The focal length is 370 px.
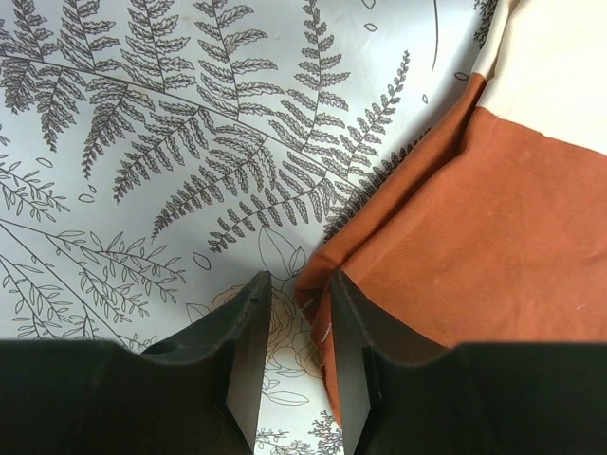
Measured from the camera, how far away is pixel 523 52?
11.7 cm

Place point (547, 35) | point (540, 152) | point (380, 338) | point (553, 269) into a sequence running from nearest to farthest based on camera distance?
1. point (380, 338)
2. point (547, 35)
3. point (540, 152)
4. point (553, 269)

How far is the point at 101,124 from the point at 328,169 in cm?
7.9

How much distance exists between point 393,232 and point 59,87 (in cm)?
12.3

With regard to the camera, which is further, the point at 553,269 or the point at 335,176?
the point at 553,269

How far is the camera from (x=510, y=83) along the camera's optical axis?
0.120 meters

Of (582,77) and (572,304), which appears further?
(572,304)

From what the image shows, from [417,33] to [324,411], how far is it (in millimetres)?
172

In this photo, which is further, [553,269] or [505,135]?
[553,269]

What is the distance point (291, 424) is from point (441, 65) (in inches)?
6.88

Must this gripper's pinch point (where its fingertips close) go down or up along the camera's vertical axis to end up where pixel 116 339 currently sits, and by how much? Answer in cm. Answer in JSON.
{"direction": "down", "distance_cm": 2.6}

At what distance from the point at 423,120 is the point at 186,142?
0.085m

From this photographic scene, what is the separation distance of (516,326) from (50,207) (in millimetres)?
200

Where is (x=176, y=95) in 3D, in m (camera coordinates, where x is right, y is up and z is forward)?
(-0.042, 0.045, 0.122)

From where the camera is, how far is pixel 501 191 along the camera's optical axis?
0.466 feet

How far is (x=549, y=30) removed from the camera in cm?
11.7

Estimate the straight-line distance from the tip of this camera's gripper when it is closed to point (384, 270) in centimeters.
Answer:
3.4

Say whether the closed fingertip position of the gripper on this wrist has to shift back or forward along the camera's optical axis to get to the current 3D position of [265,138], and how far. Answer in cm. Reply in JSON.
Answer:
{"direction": "back", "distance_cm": 1.8}

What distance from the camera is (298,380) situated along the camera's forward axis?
17.7 cm

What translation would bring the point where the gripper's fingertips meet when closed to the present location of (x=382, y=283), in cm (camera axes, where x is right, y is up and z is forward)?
(3.4, -0.2, 0.4)

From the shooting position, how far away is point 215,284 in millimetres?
151

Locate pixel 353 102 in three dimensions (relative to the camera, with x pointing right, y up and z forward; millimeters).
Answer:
(17, 45, 130)

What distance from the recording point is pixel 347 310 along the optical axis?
10.1 cm

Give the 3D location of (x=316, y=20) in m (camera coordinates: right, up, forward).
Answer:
(0.004, 0.068, 0.119)

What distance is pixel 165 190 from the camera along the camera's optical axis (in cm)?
13.4

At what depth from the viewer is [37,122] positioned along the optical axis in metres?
0.120

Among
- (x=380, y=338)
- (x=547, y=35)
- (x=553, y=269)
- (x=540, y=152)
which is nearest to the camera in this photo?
(x=380, y=338)
